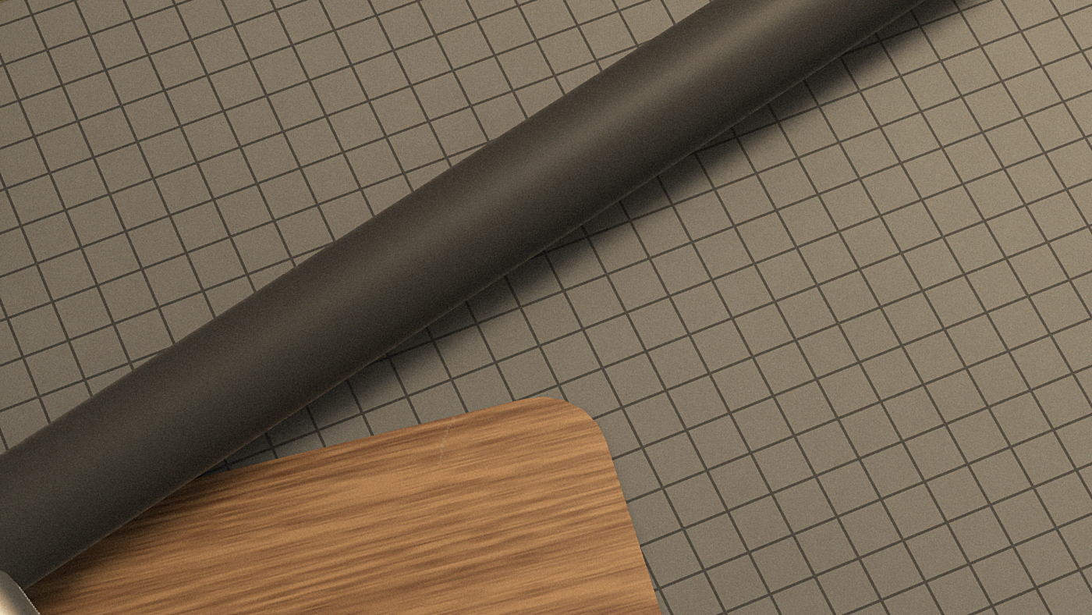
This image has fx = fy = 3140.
(1) What's the distance from my viewpoint to point x=251, y=439, in millimetres? Leave out the unit.
Solution: 632
(2) Find the depth of point x=382, y=463. In millimetres, please. Leave out the unit.
Solution: 641
(3) How far would I have to move to get from point x=1039, y=502 to point x=28, y=545 in a straight line, in millimetres? Leave out the unit.
Solution: 204
(4) How far off is point x=529, y=599 from point x=382, y=463, in millimetres? Leave out the unit.
Solution: 42
